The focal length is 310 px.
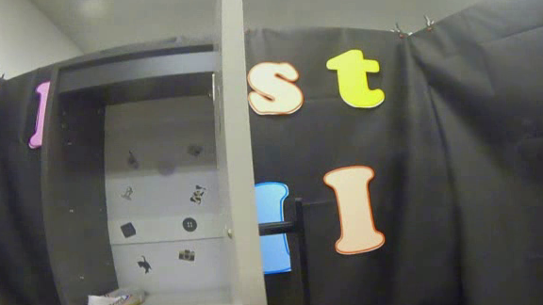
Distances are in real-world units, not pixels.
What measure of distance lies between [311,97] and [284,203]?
41.2 cm

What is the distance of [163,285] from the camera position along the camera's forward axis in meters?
0.728

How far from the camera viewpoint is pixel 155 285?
72.5 centimetres

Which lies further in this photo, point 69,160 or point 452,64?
point 452,64

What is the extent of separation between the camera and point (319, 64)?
104.6cm

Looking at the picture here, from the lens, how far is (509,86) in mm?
672

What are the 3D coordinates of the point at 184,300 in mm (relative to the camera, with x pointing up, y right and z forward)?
(-390, -214, 627)

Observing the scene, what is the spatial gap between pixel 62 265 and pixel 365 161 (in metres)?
0.890

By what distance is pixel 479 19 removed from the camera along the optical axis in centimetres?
74.6

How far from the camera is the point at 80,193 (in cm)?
61.5

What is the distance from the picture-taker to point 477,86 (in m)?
0.790

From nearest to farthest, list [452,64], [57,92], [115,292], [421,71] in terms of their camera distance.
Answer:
[57,92] < [115,292] < [452,64] < [421,71]

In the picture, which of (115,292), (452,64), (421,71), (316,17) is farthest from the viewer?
(316,17)

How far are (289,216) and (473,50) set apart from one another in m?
0.861

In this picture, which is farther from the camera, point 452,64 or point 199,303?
point 452,64

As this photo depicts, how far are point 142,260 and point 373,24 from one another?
4.194 feet

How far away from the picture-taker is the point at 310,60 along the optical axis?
41.30 inches

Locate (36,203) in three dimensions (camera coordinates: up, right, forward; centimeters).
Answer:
(-15.2, -84.0, 85.3)

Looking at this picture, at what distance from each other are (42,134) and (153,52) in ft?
0.927

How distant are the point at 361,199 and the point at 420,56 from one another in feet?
2.165

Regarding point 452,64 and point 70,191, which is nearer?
point 70,191

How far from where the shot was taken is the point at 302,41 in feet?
3.507

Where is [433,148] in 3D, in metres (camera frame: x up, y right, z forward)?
(0.037, 0.536, 0.940)
